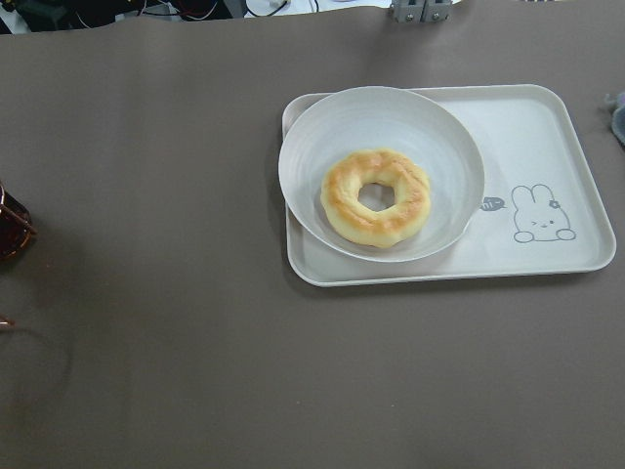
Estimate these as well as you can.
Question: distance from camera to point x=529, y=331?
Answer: approx. 395 mm

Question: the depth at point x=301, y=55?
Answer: approx. 536 mm

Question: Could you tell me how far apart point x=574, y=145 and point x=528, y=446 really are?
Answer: approx. 302 mm

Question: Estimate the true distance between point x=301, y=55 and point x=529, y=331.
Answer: approx. 386 mm

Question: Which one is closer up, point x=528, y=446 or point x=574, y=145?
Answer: point x=528, y=446

